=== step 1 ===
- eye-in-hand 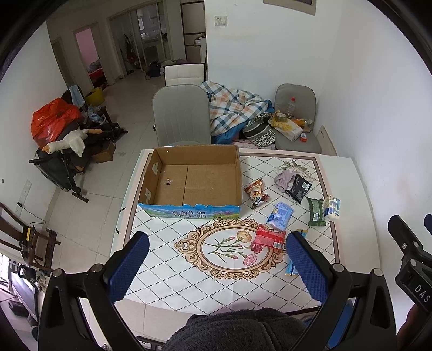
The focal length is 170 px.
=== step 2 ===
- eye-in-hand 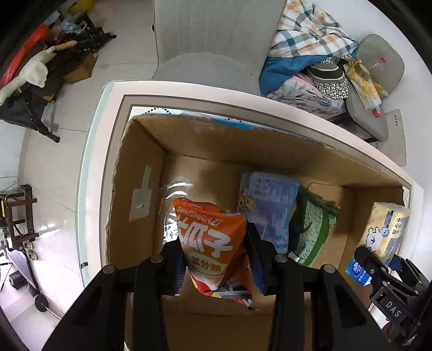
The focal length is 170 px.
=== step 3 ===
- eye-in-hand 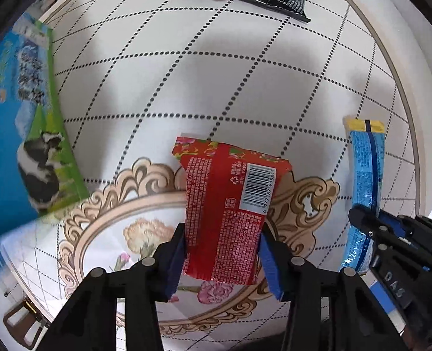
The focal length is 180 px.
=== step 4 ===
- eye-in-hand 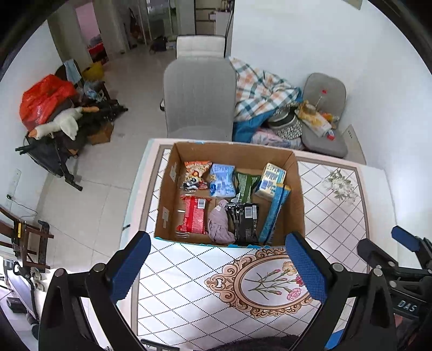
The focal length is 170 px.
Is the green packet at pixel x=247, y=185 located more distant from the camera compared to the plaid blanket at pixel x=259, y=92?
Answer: no
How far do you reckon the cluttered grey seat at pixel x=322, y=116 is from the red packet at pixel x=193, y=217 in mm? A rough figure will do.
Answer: 1137
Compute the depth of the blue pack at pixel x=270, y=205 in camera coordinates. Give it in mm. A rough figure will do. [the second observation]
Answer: 170
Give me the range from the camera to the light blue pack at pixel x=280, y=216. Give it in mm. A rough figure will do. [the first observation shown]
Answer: 543
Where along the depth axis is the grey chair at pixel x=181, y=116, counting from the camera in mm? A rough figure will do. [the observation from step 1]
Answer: 1027
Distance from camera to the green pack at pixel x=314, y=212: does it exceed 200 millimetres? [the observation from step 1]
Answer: yes
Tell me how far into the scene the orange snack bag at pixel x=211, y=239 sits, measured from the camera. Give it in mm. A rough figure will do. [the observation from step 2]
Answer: 84
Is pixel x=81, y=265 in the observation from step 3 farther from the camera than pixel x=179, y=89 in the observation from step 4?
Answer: no
